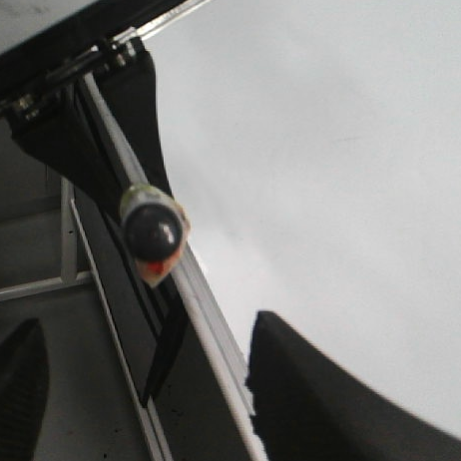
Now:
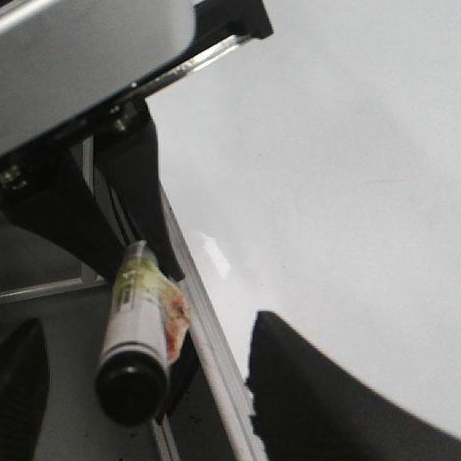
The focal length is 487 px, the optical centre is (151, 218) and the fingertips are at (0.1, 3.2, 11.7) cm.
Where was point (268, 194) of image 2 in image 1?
[246, 160]
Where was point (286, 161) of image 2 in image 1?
[261, 128]
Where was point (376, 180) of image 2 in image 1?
[342, 140]
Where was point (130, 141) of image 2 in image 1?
[131, 71]
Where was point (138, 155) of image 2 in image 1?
[139, 84]
